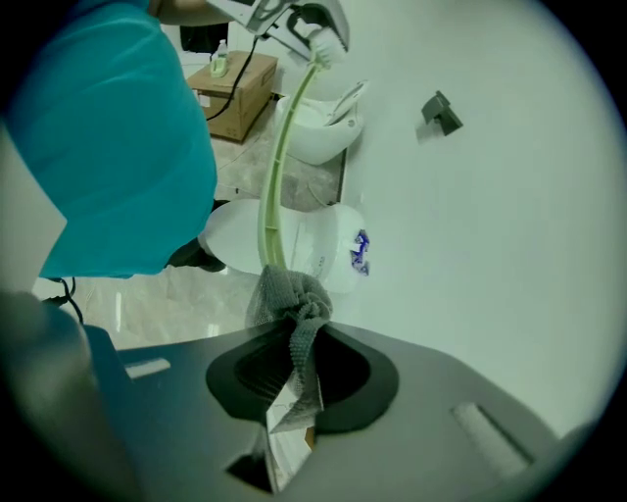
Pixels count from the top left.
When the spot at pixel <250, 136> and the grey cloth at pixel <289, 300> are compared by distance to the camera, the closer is the grey cloth at pixel <289, 300>.
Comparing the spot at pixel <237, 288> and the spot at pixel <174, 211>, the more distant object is the spot at pixel <237, 288>.
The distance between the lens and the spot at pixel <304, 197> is 1.247 m.
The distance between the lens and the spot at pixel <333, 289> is 0.577 m.
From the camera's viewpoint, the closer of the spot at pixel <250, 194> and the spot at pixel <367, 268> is the spot at pixel <367, 268>.
